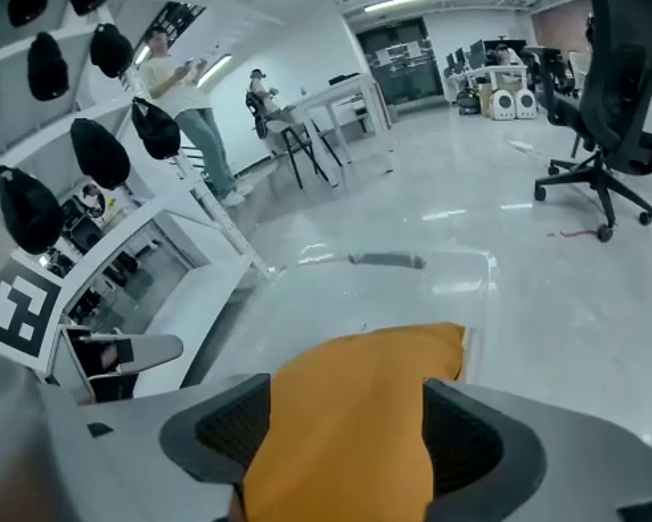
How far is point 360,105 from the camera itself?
9.476 feet

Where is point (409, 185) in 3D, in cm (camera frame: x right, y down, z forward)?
(52.4, -49.3, 119.1)

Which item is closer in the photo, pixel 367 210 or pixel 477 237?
pixel 477 237

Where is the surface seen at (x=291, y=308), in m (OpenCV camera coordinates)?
(-0.142, 0.192, 0.795)

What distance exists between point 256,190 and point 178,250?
3.331ft

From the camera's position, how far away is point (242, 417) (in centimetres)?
5.9

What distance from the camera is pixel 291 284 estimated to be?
0.914 metres

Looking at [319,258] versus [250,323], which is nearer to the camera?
[250,323]

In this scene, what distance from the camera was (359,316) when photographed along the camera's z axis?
0.621 meters

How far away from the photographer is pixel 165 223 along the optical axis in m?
1.033

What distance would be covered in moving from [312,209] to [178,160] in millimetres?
978

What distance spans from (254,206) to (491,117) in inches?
119.41

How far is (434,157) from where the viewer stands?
4.581 feet

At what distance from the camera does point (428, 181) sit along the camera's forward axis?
1.139m

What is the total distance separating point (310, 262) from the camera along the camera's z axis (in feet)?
3.249

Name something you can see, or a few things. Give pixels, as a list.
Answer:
- orange pillow [341, 466]

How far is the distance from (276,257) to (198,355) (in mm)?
676

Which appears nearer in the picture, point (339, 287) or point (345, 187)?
point (339, 287)
